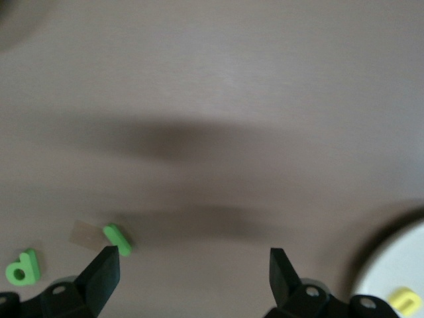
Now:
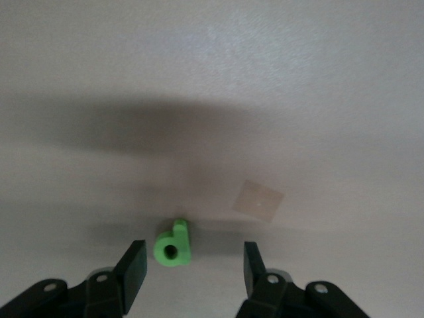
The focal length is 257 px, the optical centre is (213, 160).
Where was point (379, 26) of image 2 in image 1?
[161, 112]
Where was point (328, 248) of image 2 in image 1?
[150, 273]
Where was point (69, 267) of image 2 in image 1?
out of view
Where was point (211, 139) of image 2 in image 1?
[46, 189]
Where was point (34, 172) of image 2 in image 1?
out of view
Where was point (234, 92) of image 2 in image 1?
[59, 156]
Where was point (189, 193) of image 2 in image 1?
[34, 229]
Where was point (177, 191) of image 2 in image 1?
[25, 227]
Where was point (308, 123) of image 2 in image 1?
[118, 179]
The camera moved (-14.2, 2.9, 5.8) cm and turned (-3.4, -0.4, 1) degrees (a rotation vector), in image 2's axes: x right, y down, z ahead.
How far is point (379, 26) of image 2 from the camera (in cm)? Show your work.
In image 1: (161, 112)
Lens distortion: small
With the camera's turn undone = (161, 112) rotated by (3.4, 0.4, -1) degrees = (161, 97)
Parallax in x = 161 - 379 = -218 px
Pixels from centre = 161 - 213 = -52 px
Depth = (focal length × move right - pixels from centre × move ahead) / parallax = (257 × (-14.2) - (-52) × 5.8) / (-218) = (-3649.4 - (-301.6)) / (-218) = -3347.8 / (-218) = 15.4 cm
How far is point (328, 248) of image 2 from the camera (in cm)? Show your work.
In image 1: (150, 273)
Lens distortion: small
With the camera's turn undone = (150, 273) rotated by (3.4, 0.4, -1) degrees = (155, 256)
Parallax in x = 155 - 328 = -173 px
Pixels from centre = 155 - 213 = -58 px
Depth = (focal length × move right - pixels from centre × move ahead) / parallax = (257 × (-14.2) - (-58) × 5.8) / (-173) = (-3649.4 - (-336.4)) / (-173) = -3313 / (-173) = 19.2 cm
